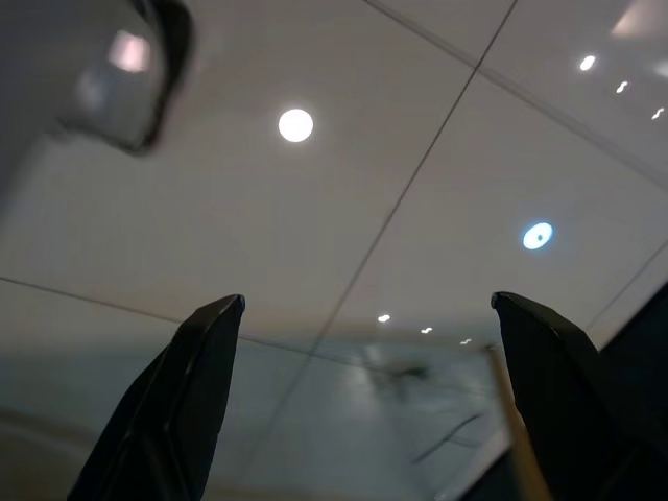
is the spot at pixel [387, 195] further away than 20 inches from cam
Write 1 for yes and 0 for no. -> 1
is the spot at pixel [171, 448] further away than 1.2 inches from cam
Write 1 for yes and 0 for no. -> 1
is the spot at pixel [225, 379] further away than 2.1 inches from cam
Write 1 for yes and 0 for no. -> 1
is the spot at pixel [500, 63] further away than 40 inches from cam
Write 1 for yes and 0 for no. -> 0
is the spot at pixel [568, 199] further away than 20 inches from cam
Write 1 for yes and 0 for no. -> 1
